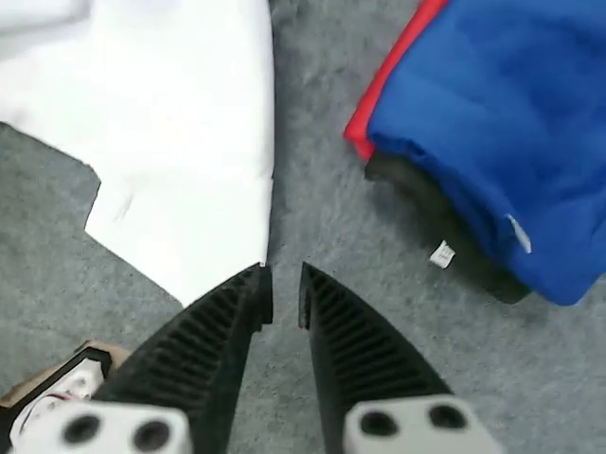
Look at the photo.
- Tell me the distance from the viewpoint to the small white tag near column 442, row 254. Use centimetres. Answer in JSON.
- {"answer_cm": 26.0}
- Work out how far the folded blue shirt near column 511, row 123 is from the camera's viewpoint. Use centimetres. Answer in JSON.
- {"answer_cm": 22.9}
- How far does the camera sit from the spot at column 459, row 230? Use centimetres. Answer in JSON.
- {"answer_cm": 24.2}
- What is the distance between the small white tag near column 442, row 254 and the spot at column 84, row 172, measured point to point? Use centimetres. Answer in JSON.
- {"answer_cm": 21.4}
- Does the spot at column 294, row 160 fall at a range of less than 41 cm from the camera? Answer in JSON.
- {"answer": true}
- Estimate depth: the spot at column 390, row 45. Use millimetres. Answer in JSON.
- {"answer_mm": 261}
